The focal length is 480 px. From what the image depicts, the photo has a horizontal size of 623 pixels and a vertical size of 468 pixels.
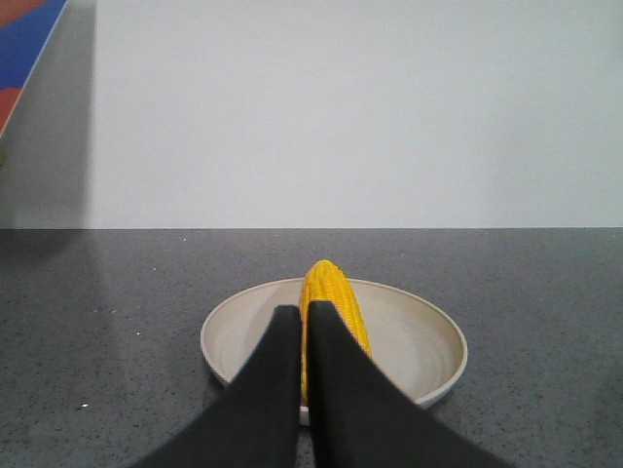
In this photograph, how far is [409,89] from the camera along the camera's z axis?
2.199 ft

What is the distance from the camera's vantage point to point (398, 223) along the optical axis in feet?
2.372

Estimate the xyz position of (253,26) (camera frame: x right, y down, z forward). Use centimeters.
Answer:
(-6.2, -25.1, 64.1)

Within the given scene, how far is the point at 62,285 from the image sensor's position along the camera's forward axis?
0.523 meters

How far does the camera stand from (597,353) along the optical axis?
39.7cm

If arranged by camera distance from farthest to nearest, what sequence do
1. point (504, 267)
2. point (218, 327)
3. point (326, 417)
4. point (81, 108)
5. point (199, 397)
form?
1. point (81, 108)
2. point (504, 267)
3. point (218, 327)
4. point (199, 397)
5. point (326, 417)

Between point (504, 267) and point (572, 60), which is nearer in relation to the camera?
point (504, 267)

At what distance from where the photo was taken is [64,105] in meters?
0.658

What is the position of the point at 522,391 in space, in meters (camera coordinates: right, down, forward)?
(0.160, 0.127, 0.346)

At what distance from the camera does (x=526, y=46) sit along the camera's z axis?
658mm

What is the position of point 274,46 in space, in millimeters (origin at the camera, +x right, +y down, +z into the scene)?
(-34, -227, 648)

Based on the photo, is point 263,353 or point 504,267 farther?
point 504,267

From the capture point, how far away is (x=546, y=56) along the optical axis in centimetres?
66.3

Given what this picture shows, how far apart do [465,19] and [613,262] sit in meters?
0.367

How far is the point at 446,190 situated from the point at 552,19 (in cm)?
26.7

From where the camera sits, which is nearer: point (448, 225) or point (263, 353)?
point (263, 353)

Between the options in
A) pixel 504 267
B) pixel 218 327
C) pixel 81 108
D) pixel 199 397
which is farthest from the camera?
pixel 81 108

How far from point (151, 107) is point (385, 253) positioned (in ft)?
1.227

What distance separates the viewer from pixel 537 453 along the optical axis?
0.288 meters

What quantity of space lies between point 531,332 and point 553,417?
118 millimetres

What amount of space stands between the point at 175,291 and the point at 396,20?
45.2cm

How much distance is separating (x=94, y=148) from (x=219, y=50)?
0.746 feet

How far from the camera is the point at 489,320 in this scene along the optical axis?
1.473 ft
